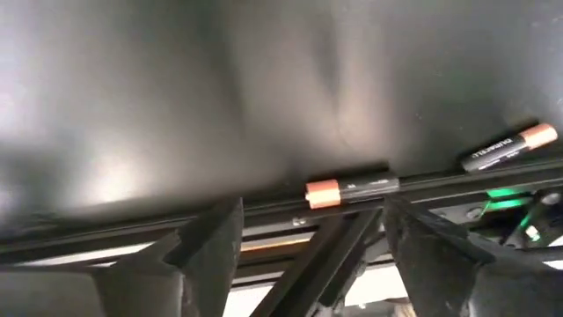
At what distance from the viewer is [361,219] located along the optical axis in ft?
0.489

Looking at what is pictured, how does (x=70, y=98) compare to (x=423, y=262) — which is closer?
(x=423, y=262)

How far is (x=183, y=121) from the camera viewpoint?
0.130 meters

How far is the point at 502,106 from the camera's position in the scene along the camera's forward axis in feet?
0.461

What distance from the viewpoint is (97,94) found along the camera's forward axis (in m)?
0.117

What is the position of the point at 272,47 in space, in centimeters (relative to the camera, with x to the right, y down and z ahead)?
(-0.4, -4.3, 11.1)

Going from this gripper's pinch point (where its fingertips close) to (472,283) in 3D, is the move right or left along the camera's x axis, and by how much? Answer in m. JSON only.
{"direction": "right", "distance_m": 0.030}

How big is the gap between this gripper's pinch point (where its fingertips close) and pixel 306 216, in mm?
48

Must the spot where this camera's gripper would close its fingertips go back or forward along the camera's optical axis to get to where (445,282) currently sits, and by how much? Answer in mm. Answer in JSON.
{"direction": "back", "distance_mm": 39}

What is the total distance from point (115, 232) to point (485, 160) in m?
0.210

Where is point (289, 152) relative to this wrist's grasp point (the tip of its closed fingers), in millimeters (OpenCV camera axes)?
(-7, -22, 40)

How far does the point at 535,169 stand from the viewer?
16.2cm

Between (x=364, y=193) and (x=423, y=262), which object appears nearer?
(x=423, y=262)

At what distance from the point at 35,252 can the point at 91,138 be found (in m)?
0.088

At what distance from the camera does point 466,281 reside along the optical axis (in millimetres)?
63

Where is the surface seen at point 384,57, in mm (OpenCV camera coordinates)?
(42, -42, 118)

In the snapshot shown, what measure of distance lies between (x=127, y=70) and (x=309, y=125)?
0.081m

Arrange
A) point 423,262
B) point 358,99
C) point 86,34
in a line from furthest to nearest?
point 358,99
point 86,34
point 423,262

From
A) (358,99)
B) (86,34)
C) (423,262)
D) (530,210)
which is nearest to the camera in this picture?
(423,262)

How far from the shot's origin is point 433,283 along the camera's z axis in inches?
2.94

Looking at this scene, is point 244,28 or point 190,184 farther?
point 190,184

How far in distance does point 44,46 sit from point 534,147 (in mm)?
223

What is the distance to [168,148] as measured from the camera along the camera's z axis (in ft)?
0.457

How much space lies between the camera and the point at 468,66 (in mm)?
124

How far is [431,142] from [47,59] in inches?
6.94

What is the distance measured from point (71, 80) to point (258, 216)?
10.5 centimetres

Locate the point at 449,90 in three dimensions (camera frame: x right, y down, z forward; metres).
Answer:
(0.078, -0.032, 0.131)
